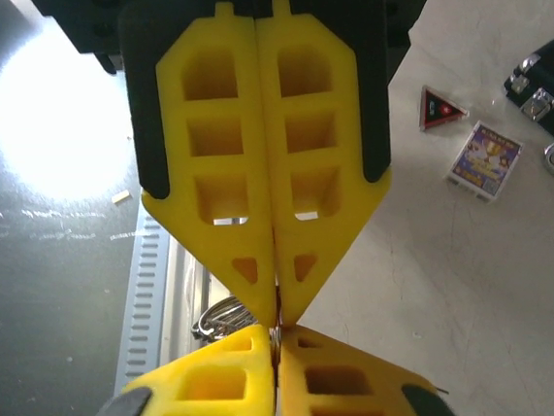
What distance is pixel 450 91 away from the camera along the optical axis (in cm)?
50.7

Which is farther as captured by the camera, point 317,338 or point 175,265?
point 175,265

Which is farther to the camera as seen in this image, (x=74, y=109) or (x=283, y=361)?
(x=74, y=109)

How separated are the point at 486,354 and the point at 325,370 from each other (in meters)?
0.390

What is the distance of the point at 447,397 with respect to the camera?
1.217 feet

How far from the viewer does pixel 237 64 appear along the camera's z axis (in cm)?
7.2

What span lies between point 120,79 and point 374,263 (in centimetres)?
40.6

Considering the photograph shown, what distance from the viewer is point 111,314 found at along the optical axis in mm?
394

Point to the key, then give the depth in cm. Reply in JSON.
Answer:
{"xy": [277, 286], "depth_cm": 8.1}

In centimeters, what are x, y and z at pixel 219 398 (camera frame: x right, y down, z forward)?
(-1.1, 3.7, 7.4)

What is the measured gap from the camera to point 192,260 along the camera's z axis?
416 mm

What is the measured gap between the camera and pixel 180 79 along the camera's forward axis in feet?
0.236

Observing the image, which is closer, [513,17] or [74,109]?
[74,109]

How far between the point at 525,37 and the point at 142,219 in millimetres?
583

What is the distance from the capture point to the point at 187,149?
73 mm

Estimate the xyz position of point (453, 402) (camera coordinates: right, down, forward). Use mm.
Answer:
(170, 187, 369)

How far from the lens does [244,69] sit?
73 mm

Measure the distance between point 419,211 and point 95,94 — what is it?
0.439 meters

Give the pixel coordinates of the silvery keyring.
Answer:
(217, 317)
